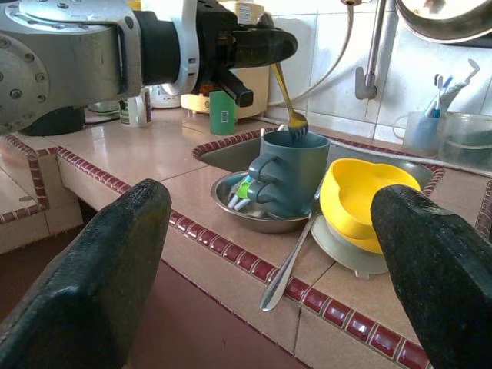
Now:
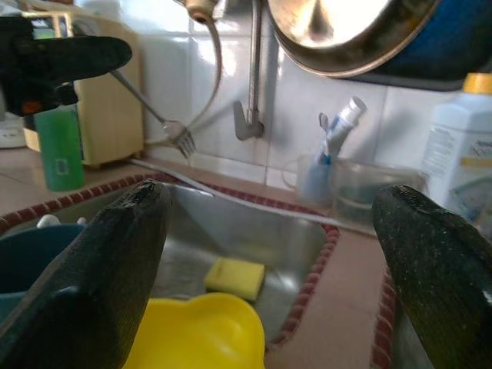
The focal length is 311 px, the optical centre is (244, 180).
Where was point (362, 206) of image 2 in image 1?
[469, 147]
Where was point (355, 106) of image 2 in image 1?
[470, 67]
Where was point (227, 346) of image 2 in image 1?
hidden
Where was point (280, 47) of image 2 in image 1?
[401, 20]
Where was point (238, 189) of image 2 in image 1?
[351, 140]
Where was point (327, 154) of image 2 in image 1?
[437, 108]
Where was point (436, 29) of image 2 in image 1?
out of view
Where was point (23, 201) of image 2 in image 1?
[201, 139]
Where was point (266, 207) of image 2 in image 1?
[378, 152]
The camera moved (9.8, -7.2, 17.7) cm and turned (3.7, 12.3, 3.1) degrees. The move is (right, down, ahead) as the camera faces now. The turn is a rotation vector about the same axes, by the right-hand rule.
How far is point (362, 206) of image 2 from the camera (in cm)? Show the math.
In image 1: (469, 147)
Lens distortion: small
Without the rotation = (469, 147) rotated by (-3.7, -12.3, -3.1) degrees = (378, 161)
Shift in y = 161 - 206 = -45 px
Pixels from centre = 161 - 180 = -19 px
Depth = (focal length * move down - pixels from centre * move ahead) / shift = (311 * (-7.2) - (-19) * 17.7) / (-45) = (-2239.2 - (-336.3)) / (-45) = -1902.9 / (-45) = 42.3 cm
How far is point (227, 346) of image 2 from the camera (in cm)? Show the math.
In image 1: hidden, so can't triangulate
Depth ~ 18.2 cm
